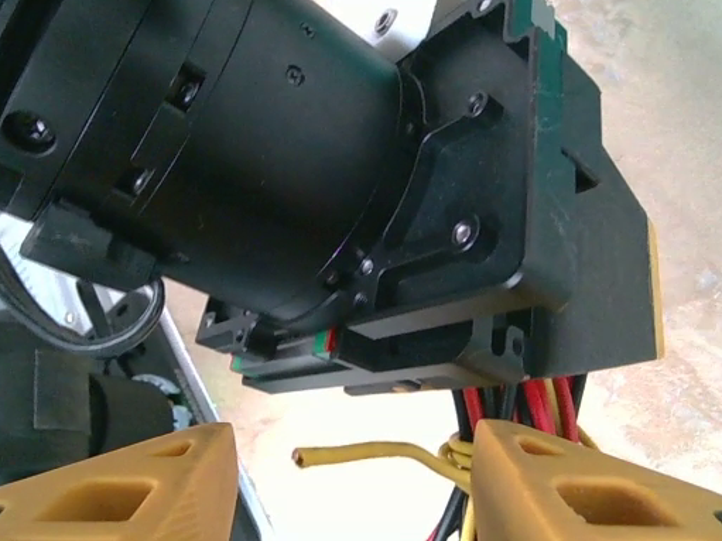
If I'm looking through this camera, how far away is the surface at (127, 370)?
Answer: 14.7 inches
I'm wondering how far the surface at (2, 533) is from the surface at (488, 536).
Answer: 2.6 inches
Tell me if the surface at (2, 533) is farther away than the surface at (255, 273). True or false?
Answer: false
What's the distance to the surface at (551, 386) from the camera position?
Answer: 5.0 inches
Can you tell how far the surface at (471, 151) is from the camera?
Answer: 3.3 inches
